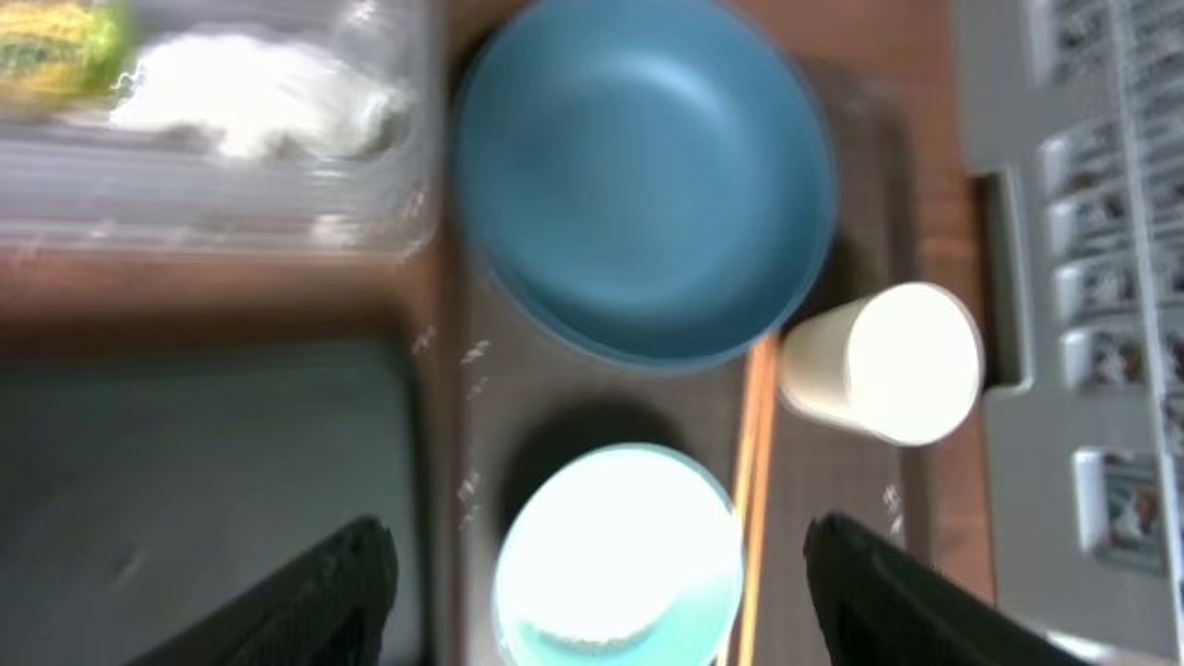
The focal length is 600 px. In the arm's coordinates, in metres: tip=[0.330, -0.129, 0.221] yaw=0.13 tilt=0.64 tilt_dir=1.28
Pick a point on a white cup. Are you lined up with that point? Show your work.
White cup: at (881, 359)
Where the gripper would land, going straight down: (464, 447)
Error right in the image ≈ 0.183 m
Error up in the image ≈ 0.046 m
Image right, in the arm's axes = (cos(yaw), sin(yaw)) = (cos(0.13), sin(0.13)) = (0.992, 0.130)
Image up, in the arm's axes = (-sin(yaw), cos(yaw)) = (-0.130, 0.992)
Move = error right × image right + error up × image up = 0.183 × (0.992, 0.130) + 0.046 × (-0.130, 0.992) = (0.176, 0.069) m
Target = tip + move = (0.330, -0.129) + (0.176, 0.069) = (0.506, -0.060) m
Length of the move = √(0.176² + 0.069²) = 0.189 m
Lined up (within 0.02 m)? 0.189 ≥ 0.02, so no
